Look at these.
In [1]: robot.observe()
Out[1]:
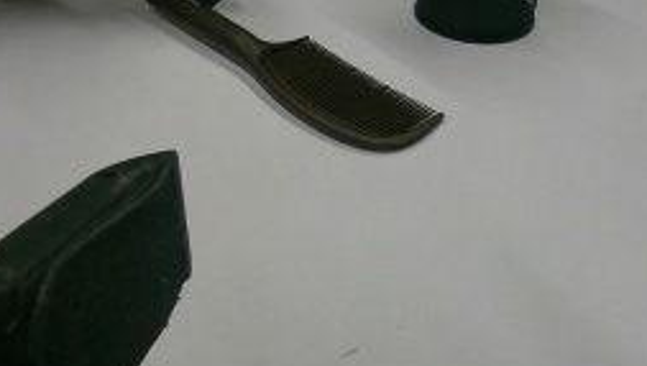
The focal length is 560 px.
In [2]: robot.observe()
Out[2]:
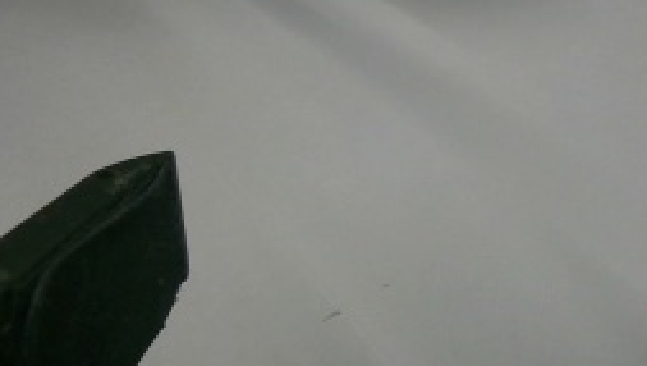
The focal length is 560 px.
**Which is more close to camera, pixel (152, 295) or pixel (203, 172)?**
pixel (152, 295)

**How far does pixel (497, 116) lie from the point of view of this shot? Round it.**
23 cm

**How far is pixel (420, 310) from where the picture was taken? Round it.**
17 cm

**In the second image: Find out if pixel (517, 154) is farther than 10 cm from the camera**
yes

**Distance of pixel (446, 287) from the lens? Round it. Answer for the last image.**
18 cm

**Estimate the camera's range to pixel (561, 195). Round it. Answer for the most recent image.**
20 cm

